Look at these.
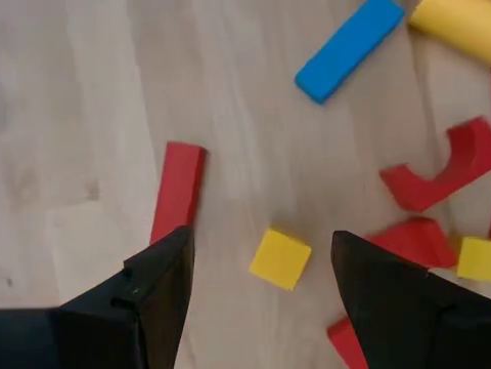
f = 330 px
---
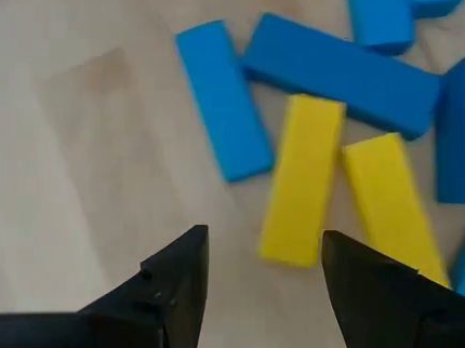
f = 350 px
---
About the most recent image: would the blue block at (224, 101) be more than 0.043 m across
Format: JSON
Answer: {"value": false}
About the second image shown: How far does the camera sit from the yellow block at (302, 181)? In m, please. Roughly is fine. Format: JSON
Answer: {"value_m": 0.15}
